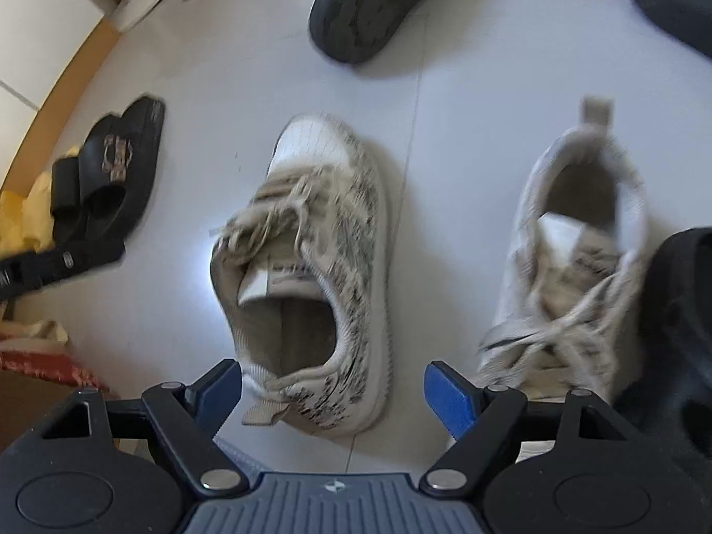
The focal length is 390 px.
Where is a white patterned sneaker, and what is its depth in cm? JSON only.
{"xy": [298, 263], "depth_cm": 26.1}
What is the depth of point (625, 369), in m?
0.234
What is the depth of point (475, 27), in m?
0.388
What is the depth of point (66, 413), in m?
0.071
